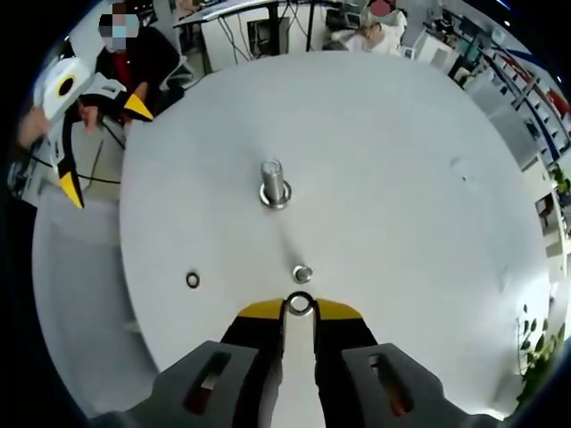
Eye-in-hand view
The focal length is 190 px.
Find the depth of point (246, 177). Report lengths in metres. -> Point (246, 177) sits about 0.231 metres away.
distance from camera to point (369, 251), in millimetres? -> Around 202 millimetres.
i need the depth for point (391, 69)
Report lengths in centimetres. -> I'd estimate 36.0 centimetres.
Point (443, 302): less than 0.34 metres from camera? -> Yes.
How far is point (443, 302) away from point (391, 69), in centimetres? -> 57.6 centimetres
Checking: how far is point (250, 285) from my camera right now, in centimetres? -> Its depth is about 19.0 centimetres.
